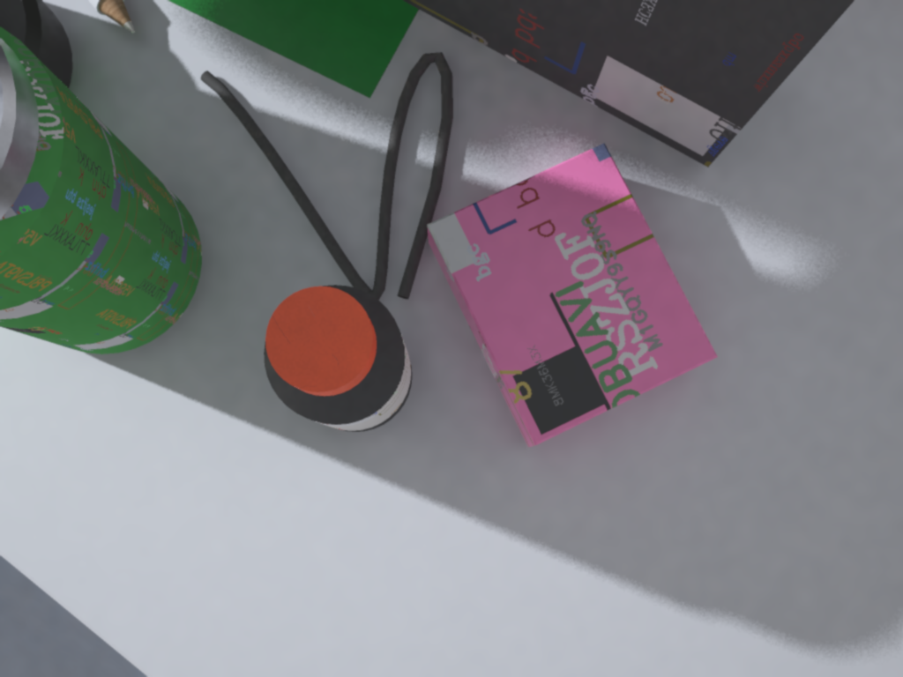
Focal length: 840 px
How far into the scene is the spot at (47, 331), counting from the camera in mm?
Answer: 276 millimeters
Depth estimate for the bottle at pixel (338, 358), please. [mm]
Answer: 235 millimeters
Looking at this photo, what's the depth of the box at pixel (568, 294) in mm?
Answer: 311 millimeters
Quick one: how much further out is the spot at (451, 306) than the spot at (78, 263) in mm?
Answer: 98 millimeters
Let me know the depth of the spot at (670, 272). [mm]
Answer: 313 millimeters
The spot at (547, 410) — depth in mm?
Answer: 305 millimeters
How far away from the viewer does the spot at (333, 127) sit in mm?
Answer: 350 millimeters
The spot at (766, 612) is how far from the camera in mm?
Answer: 322 millimeters
